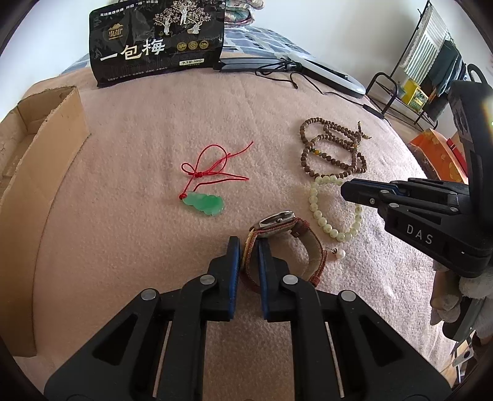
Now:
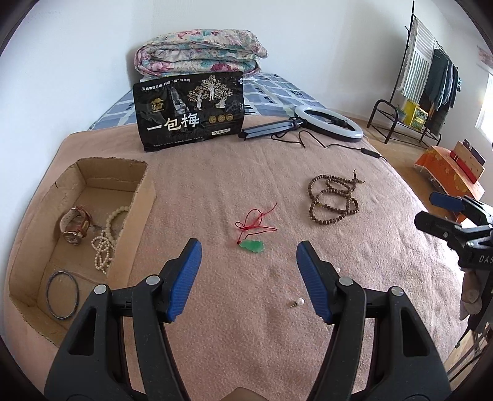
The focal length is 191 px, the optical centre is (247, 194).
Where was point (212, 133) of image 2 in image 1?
[179, 63]
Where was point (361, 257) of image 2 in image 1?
[372, 235]
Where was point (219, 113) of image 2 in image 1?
[191, 40]
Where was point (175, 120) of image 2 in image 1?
[134, 47]
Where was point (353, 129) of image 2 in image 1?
[354, 84]
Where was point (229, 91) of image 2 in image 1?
[206, 16]
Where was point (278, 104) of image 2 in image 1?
[268, 50]
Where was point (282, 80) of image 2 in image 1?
[276, 35]
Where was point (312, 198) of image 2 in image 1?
[305, 142]
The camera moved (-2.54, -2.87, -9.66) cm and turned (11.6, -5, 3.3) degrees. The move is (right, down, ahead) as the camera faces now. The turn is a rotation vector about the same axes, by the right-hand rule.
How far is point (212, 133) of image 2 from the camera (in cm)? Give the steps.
Match in image 1: (179, 63)
Lens distortion: too large to triangulate
Estimated depth: about 40.3 cm
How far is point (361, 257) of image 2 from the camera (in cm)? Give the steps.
Match in image 1: (372, 235)
Lens distortion: too large to triangulate
Estimated depth: about 23.5 cm
